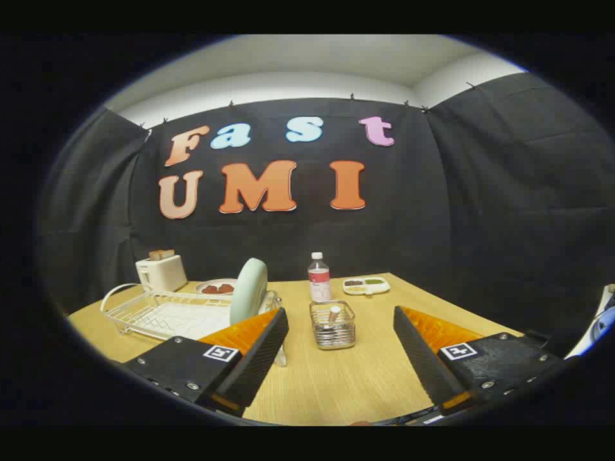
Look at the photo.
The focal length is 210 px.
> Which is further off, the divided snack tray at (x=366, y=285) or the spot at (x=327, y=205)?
spot at (x=327, y=205)
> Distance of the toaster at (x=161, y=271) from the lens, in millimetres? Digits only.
588
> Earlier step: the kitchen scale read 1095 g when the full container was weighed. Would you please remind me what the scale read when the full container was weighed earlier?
The scale read 1095 g.
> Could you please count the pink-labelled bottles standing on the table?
There is one pink-labelled bottle on the table.
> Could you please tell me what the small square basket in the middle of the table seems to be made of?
Metal wire
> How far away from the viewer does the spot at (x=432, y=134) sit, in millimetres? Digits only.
864
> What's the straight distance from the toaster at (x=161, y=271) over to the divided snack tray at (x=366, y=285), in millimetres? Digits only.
719
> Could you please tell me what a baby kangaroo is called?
A joey
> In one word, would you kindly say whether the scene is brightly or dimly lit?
Brightly
